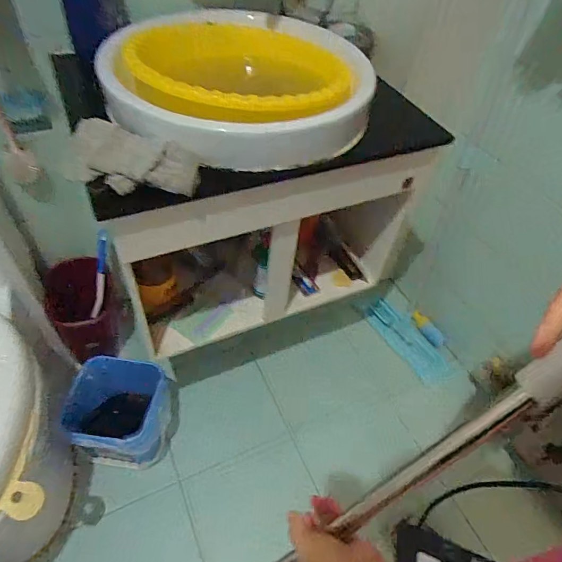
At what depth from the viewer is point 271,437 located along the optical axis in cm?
108.9

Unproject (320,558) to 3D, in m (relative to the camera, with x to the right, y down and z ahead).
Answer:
(0.037, 0.259, 0.386)

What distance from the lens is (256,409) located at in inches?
43.84

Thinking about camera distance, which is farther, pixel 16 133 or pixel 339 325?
pixel 339 325

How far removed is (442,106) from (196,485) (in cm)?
125.6

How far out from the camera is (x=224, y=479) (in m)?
1.031

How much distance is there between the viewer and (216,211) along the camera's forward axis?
61.0 centimetres

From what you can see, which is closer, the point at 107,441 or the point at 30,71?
the point at 30,71

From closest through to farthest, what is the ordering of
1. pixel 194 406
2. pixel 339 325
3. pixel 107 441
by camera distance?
pixel 107 441 < pixel 194 406 < pixel 339 325

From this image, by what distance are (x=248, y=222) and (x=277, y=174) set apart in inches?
3.68

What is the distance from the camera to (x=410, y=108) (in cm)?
77.1

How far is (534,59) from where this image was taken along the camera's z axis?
0.855 m

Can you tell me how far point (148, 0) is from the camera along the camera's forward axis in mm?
789

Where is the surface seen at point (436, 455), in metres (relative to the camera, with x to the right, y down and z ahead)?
(0.139, 0.155, 0.368)

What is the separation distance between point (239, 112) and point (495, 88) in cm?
67.9

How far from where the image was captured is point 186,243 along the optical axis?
63.2 cm

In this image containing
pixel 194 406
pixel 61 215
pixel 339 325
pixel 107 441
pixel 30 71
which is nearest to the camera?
pixel 30 71

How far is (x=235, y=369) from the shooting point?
1.179 m

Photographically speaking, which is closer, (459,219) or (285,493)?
(285,493)

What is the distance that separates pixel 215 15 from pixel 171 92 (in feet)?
1.218

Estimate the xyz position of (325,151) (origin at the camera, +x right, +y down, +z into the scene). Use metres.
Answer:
(0.066, -0.192, 0.612)

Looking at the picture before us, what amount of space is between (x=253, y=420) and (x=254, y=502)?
192mm

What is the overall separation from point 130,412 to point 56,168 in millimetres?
617
